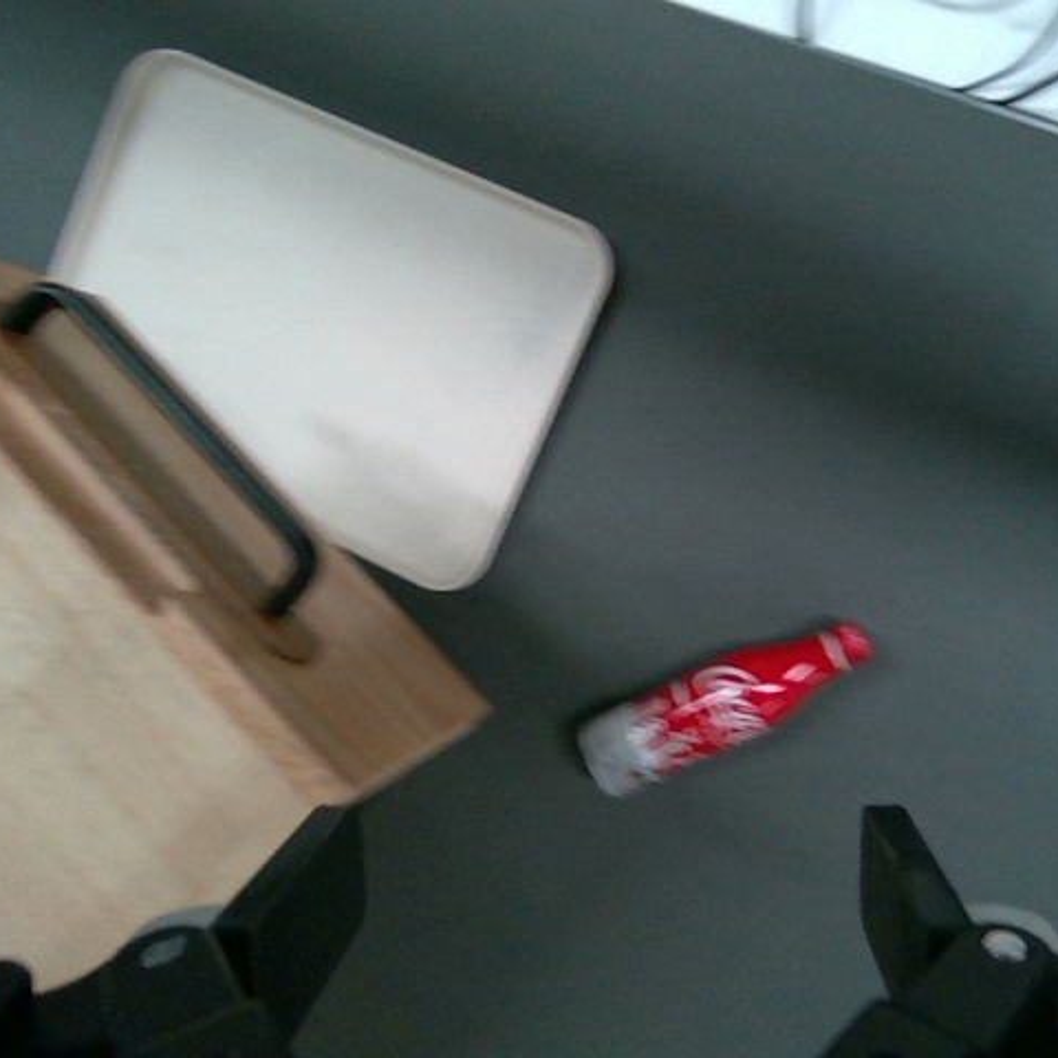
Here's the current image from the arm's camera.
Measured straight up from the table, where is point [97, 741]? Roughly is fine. 0.23 meters
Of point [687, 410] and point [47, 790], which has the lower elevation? point [687, 410]
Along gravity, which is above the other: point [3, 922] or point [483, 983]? point [3, 922]
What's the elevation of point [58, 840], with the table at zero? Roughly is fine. 0.23 meters
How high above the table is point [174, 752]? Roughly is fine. 0.24 meters
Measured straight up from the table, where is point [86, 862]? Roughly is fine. 0.23 meters
